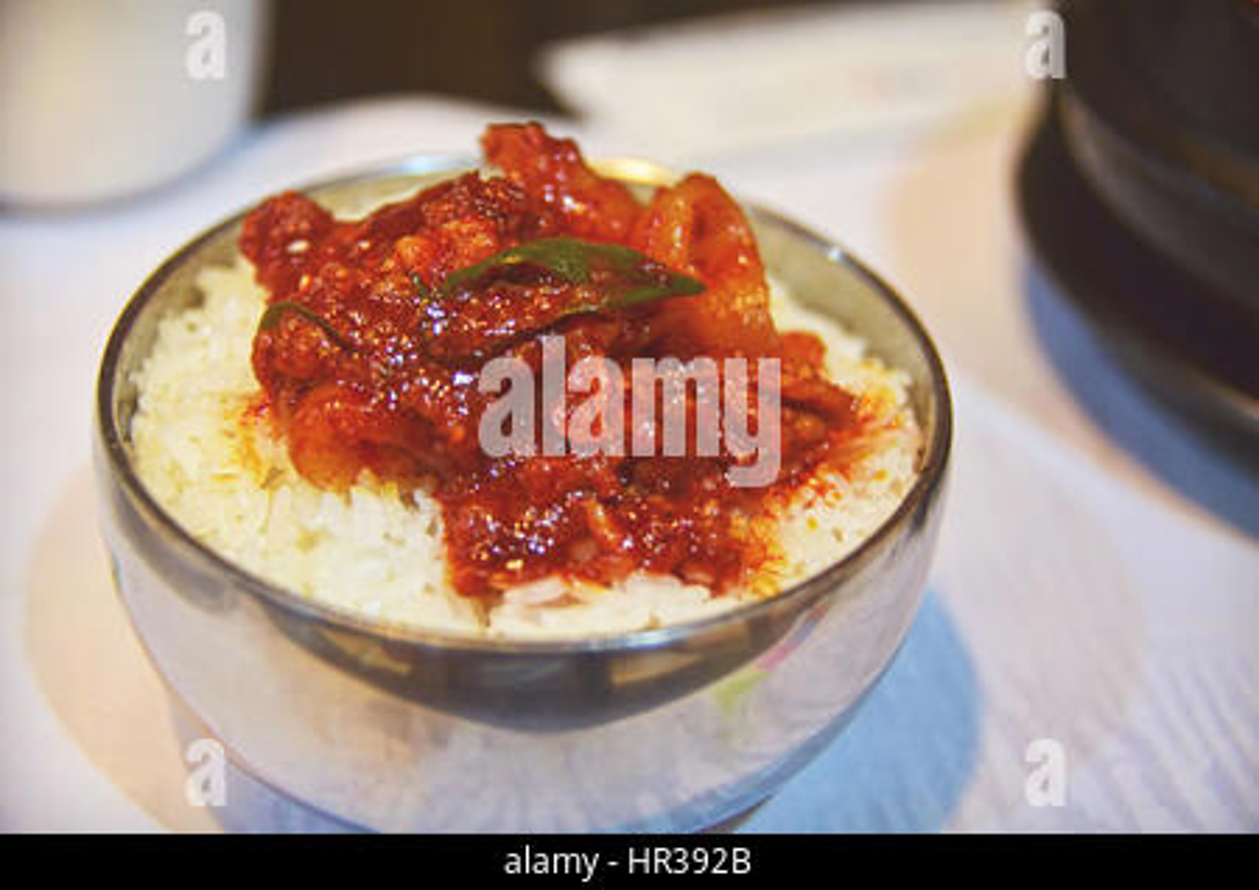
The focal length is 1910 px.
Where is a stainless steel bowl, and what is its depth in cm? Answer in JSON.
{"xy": [516, 698], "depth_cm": 23.0}
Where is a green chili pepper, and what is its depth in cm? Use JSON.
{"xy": [583, 267], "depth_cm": 25.8}
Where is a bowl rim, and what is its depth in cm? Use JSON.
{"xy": [482, 642], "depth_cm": 22.6}
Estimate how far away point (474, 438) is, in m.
0.254
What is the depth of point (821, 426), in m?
0.274
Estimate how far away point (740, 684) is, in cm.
23.8
